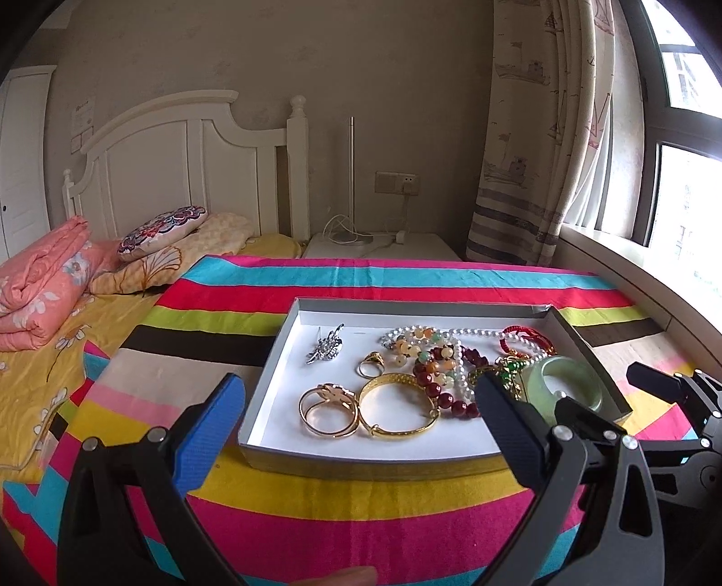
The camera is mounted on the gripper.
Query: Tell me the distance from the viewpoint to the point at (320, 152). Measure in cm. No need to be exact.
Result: 98 cm.
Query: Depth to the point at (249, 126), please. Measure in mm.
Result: 905 mm.
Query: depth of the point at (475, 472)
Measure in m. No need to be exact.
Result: 0.14 m.
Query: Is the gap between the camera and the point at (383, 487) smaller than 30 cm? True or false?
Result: True.
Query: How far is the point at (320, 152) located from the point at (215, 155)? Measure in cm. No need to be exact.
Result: 43 cm.
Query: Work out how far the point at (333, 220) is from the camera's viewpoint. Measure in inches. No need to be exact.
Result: 41 in.
